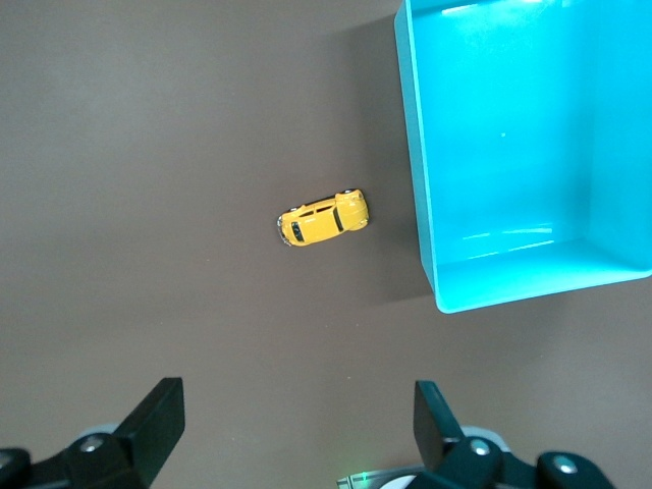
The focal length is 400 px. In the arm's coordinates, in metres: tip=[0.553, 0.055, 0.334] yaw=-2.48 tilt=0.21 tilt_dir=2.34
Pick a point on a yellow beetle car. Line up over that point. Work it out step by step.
Yellow beetle car: pixel (322, 219)
Going straight down, the gripper lands at: (310, 210)
Offset right in the picture ≈ 0.014 m
Offset up in the picture ≈ -0.008 m
Picture right, in the arm's axes = (cos(yaw), sin(yaw)) = (cos(-2.48), sin(-2.48)) = (-0.789, -0.614)
Picture up, in the arm's axes = (-sin(yaw), cos(yaw)) = (0.614, -0.789)
Move = offset right × picture right + offset up × picture up = 0.014 × (-0.789, -0.614) + (-0.008) × (0.614, -0.789) = (-0.016, -0.002) m
Goal = tip + move = (0.553, 0.055) + (-0.016, -0.002) = (0.537, 0.053) m
Length of the move = √((-0.016)² + (-0.002)²) = 0.016 m
Already lined up (within 0.02 m)? 0.016 < 0.02, so yes
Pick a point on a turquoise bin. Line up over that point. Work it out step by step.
Turquoise bin: pixel (528, 92)
Going straight down, the gripper lands at: (310, 210)
Offset right in the picture ≈ 0.250 m
Offset up in the picture ≈ 0.130 m
Picture right, in the arm's axes = (cos(yaw), sin(yaw)) = (cos(-2.48), sin(-2.48)) = (-0.789, -0.614)
Picture up, in the arm's axes = (-sin(yaw), cos(yaw)) = (0.614, -0.789)
Move = offset right × picture right + offset up × picture up = 0.250 × (-0.789, -0.614) + 0.130 × (0.614, -0.789) = (-0.117, -0.256) m
Goal = tip + move = (0.553, 0.055) + (-0.117, -0.256) = (0.436, -0.201) m
Length of the move = √((-0.117)² + (-0.256)²) = 0.281 m
Already lined up (within 0.02 m)? 0.281 ≥ 0.02, so no
